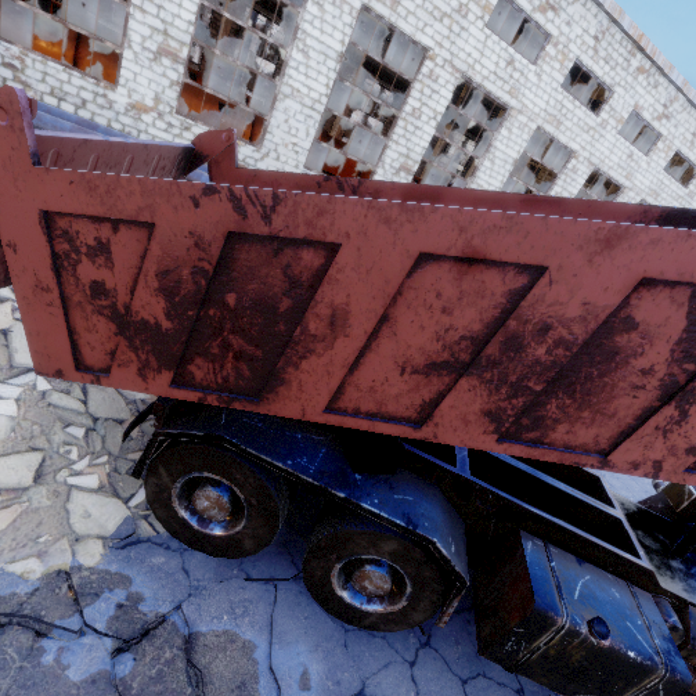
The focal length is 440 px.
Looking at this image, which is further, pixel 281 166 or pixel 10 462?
pixel 281 166

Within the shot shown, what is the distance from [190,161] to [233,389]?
145 inches

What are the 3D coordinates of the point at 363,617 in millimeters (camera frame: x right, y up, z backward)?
(140, -2508, -3941)

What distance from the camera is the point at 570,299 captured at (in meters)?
2.45

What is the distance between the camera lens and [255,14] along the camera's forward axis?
1168 inches

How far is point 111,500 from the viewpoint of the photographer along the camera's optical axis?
4070mm

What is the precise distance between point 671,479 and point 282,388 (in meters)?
2.53

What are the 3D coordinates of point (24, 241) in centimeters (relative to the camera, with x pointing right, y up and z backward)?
(-212, 69, -294)

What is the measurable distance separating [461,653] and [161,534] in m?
3.24

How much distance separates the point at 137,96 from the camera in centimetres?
1376

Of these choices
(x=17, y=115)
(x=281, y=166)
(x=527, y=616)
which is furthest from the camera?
(x=281, y=166)

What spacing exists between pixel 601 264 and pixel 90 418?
470 centimetres

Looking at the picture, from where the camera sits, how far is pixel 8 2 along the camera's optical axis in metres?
14.2

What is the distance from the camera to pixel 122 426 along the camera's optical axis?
4732 mm

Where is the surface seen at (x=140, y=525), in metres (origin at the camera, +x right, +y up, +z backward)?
(-1.94, -1.66, -4.01)

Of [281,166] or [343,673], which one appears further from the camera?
[281,166]

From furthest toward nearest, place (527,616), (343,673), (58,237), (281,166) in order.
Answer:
(281,166) > (343,673) > (527,616) > (58,237)

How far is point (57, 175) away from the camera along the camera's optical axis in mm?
2730

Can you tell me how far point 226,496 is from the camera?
3746mm

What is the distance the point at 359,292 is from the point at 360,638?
3366 mm

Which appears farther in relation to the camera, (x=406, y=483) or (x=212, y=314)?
(x=406, y=483)

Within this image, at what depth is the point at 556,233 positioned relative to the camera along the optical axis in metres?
2.35

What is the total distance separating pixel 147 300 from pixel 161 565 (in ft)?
8.05
